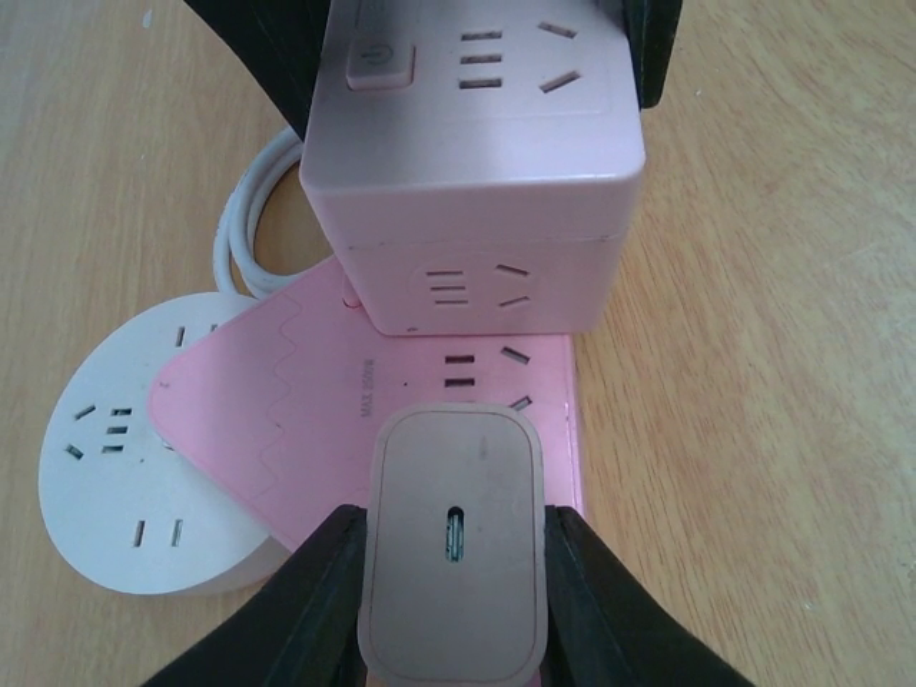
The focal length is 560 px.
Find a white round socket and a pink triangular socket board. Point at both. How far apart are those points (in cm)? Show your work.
White round socket: at (135, 518), depth ~ 17.1 cm
Pink triangular socket board: at (278, 401), depth ~ 14.6 cm
Difference across the image ~ 6.5 cm
Depth difference = 17.1 - 14.6 = 2.5 cm
Total distance = sqrt(difference across the image**2 + depth difference**2) = sqrt(6.5**2 + 2.5**2) = 7.0 cm
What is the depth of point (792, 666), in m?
0.127
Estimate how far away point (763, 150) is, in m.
0.169
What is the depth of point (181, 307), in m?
0.198
